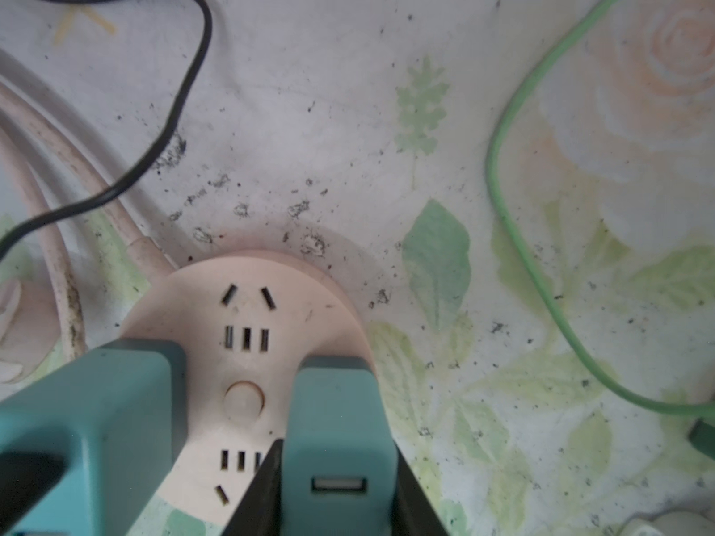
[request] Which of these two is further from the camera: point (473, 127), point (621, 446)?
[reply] point (621, 446)
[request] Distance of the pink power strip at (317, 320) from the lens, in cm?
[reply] 10.6 centimeters
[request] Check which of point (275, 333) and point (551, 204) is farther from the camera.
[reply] point (551, 204)
